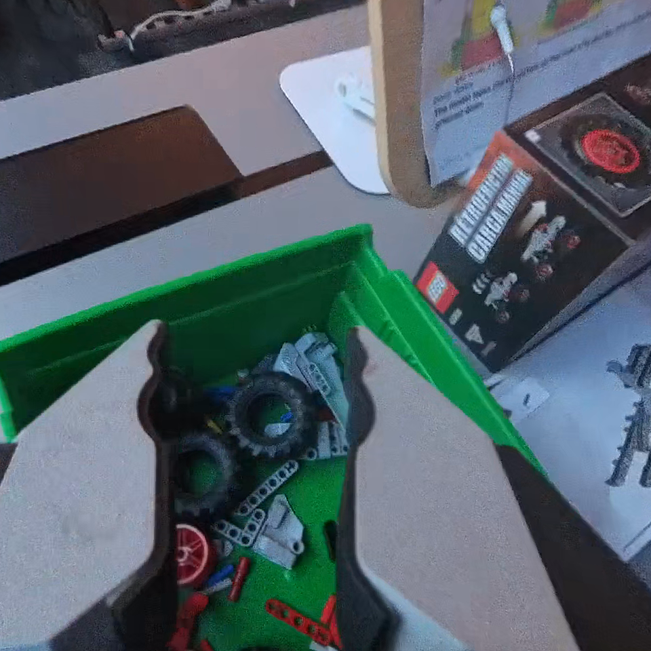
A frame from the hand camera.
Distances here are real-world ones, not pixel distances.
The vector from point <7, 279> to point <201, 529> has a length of 0.239 m.
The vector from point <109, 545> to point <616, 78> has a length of 0.386 m.
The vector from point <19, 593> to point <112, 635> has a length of 0.013 m.
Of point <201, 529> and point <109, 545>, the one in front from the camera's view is point <109, 545>.
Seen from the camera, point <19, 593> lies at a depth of 0.061 m.
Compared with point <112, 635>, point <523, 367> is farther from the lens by 0.348 m.
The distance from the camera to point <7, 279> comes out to 0.378 m.
